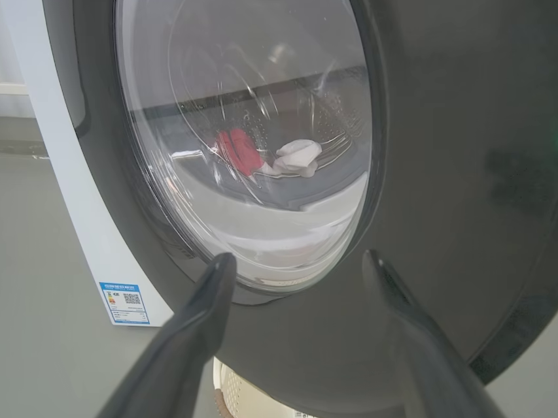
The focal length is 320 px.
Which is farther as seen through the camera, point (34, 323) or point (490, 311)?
point (34, 323)

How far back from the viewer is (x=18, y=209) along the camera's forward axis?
3.438ft

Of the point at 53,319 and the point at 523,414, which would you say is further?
the point at 53,319

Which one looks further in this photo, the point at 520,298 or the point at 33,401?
the point at 33,401

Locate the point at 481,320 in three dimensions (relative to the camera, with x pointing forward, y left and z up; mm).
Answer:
(131, -91, -50)

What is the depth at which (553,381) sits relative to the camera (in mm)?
572

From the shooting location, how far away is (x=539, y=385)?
0.567 meters

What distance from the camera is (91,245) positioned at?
1.760ft

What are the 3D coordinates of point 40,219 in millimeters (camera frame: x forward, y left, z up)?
(1006, 731, -35)

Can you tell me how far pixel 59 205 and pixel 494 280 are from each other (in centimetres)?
124.9

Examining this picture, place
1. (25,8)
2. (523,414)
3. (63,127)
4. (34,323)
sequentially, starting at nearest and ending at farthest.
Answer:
(25,8) < (63,127) < (523,414) < (34,323)

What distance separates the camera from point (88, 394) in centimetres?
54.6

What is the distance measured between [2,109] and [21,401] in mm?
1369

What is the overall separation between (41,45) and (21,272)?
2.152 feet

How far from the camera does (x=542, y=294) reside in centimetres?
11.1

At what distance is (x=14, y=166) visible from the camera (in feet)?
4.329

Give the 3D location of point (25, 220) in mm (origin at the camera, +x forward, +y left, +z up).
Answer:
(1001, 775, -36)

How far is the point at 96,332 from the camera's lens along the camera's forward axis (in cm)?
65.9

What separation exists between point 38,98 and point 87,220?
184 mm

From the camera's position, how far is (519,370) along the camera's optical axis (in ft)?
1.950

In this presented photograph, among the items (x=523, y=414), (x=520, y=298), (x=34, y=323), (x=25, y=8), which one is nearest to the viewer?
(x=520, y=298)

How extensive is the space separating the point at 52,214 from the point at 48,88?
30.26 inches

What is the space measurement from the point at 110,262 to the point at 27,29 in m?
0.346
